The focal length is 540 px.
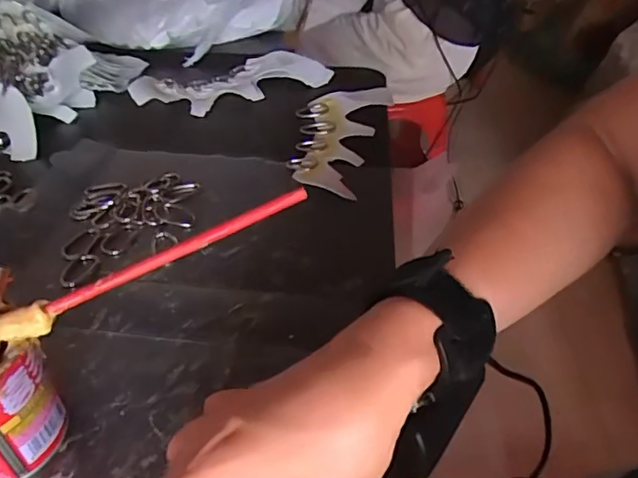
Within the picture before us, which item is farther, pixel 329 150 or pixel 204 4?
pixel 204 4

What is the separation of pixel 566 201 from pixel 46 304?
24.7cm

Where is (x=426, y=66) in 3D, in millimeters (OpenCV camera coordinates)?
(251, -405, 1268)

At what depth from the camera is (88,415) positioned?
0.952 ft

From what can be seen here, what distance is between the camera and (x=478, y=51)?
128.9cm

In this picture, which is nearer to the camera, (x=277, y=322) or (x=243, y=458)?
(x=243, y=458)

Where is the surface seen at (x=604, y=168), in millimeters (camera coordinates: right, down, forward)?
(139, -34, 262)

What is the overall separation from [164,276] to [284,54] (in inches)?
13.17

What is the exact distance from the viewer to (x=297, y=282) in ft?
1.196

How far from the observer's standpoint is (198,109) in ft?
1.832

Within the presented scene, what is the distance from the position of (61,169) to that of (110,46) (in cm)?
25.3

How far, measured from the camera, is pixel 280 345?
0.324 m

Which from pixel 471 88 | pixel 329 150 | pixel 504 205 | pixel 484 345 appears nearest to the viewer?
pixel 484 345

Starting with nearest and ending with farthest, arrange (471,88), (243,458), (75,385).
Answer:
(243,458), (75,385), (471,88)

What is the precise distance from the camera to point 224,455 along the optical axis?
20.1 cm

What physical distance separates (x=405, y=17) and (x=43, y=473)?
3.909ft

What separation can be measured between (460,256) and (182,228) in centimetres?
23.6

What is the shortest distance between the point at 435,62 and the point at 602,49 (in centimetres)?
147.7

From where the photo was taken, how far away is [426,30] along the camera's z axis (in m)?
1.205

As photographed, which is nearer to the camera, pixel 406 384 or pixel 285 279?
pixel 406 384

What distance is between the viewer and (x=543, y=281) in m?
0.262

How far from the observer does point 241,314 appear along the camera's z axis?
34.1 centimetres

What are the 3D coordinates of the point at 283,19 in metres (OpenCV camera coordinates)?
(-0.046, -0.286, 0.706)
